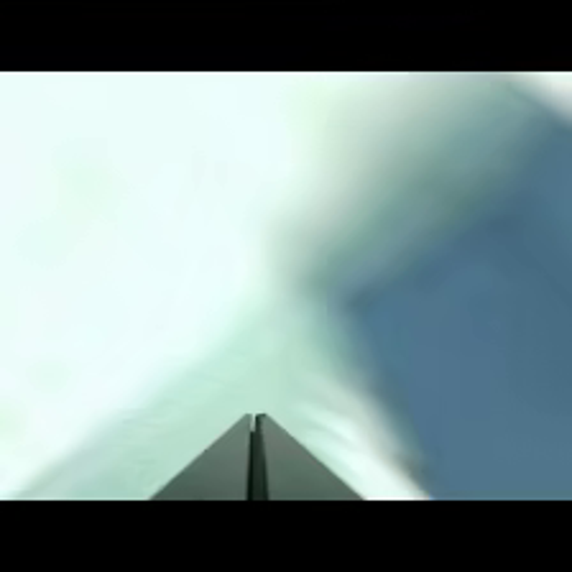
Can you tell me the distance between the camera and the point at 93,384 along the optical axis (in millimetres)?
511

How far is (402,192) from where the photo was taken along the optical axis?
0.389m

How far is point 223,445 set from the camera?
0.164 m

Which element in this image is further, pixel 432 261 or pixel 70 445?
pixel 70 445

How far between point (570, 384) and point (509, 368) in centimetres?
3.5

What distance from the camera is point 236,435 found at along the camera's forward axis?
0.568 feet

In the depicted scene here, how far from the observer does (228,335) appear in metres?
0.451

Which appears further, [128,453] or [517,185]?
[128,453]

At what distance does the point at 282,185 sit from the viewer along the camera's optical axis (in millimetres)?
415

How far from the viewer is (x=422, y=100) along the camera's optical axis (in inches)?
14.93

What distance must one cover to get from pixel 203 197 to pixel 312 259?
97 mm

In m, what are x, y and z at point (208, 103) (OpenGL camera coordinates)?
(-0.030, 0.159, -0.433)

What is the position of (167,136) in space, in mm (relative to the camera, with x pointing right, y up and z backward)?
(-62, 138, -446)

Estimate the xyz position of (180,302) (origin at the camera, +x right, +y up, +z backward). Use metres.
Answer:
(-0.054, 0.012, -0.464)

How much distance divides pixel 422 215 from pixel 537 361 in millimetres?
116

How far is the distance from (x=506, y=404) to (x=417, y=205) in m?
0.141

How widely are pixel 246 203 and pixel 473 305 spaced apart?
0.566ft

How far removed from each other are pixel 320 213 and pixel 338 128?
0.190 feet

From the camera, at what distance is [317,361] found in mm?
423

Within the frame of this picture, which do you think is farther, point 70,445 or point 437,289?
point 70,445

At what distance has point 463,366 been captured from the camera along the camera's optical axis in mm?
383
